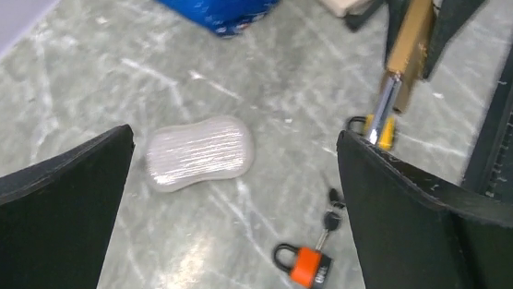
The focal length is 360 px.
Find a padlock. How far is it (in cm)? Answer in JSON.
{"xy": [312, 265], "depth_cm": 44.4}
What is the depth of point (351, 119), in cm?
54.1
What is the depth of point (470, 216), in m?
0.07
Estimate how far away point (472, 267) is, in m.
0.06
